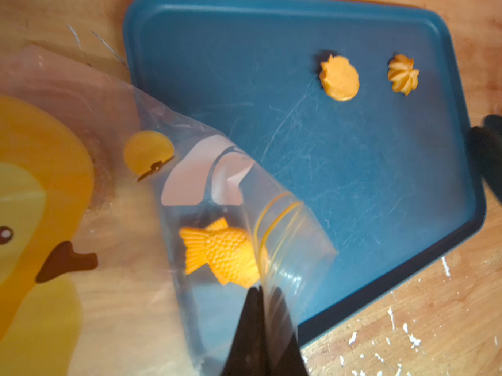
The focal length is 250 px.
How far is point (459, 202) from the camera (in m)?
0.316
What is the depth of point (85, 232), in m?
0.153
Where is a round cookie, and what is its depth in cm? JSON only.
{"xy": [339, 78], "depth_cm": 22.6}
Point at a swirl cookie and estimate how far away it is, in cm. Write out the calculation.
Position in the image: (403, 74)
Edge pixels: (400, 92), (405, 56)
Apparent size = √((405 − 400)² + (92 − 56)²) = 36 px
Physical size ≈ 4.0 cm
Distance from the camera = focal length × physical size ÷ apparent size = 250 × 4.0 ÷ 36 = 27.8 cm
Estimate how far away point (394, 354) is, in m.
0.250
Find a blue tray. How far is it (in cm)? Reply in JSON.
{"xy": [368, 176], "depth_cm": 25.1}
